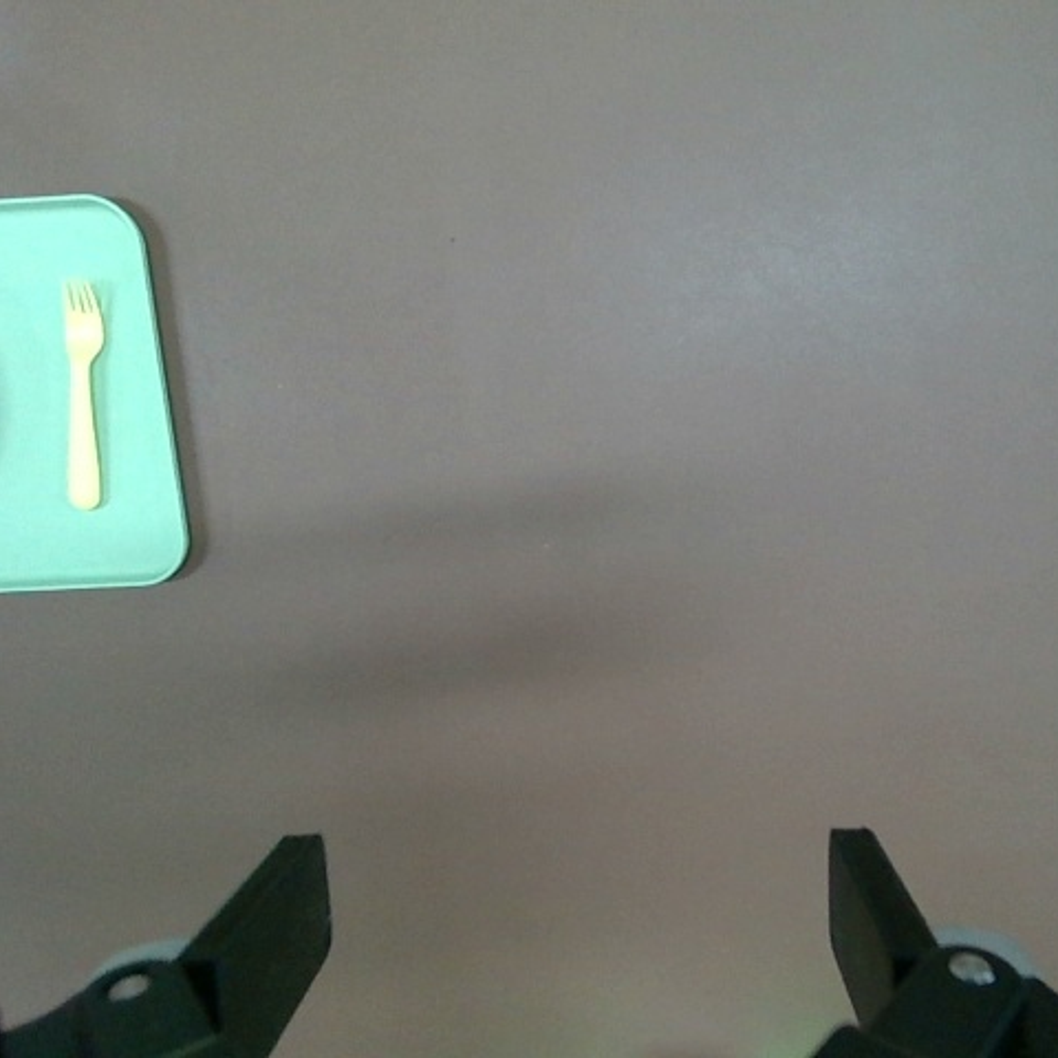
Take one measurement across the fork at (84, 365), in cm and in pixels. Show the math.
Actual size ~ 15.8 cm
Opposite edges: (84, 281), (84, 510)
Apparent size = 510 - 281 = 229 px
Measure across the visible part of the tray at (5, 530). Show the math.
Actual size ~ 26.8 cm
Opposite edges: (40, 199), (57, 586)
Apparent size = sqrt((57 - 40)**2 + (586 - 199)**2) = 387 px
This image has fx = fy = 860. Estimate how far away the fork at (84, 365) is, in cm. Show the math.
Depth = focal length * actual size / apparent size = 860 * 15.8 / 229 = 59.3 cm
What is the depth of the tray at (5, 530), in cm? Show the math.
Depth = focal length * actual size / apparent size = 860 * 26.8 / 387 = 59.6 cm
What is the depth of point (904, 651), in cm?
61.2
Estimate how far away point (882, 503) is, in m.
0.592
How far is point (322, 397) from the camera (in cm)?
59.0
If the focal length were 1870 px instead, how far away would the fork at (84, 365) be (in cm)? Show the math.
Depth = focal length * actual size / apparent size = 1870 * 15.8 / 229 = 129.0 cm
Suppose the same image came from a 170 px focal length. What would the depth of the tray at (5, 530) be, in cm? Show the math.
Depth = focal length * actual size / apparent size = 170 * 26.8 / 387 = 11.8 cm
